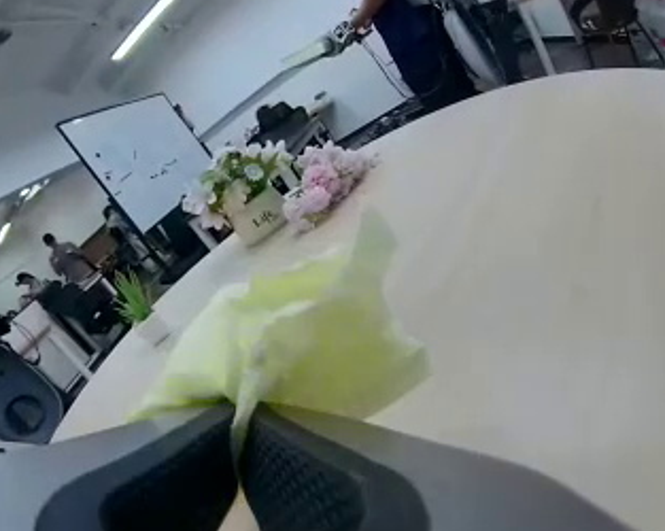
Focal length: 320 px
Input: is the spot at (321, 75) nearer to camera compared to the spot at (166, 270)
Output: no
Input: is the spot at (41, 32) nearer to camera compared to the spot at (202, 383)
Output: no
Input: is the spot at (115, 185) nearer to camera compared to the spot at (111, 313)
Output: yes
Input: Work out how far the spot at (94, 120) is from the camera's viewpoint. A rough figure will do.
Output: 1.7m
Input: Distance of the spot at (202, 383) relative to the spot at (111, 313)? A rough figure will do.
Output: 3.6m
